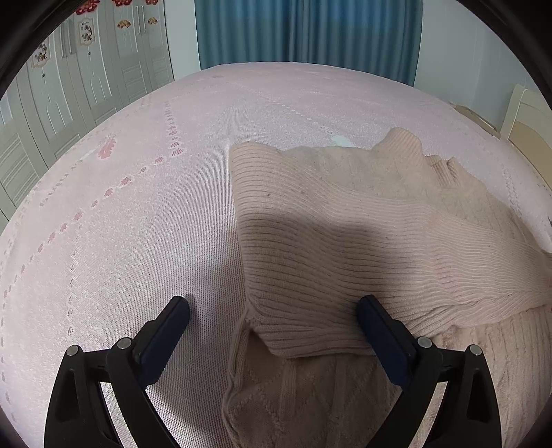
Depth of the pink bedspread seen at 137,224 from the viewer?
0.153 m, roughly.
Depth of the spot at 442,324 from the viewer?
0.090 m, roughly.
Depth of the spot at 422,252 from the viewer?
0.123 m, roughly.
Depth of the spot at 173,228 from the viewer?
0.148 m, roughly.
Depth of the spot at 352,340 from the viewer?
0.096 m, roughly.
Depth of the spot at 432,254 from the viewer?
0.123 m, roughly.
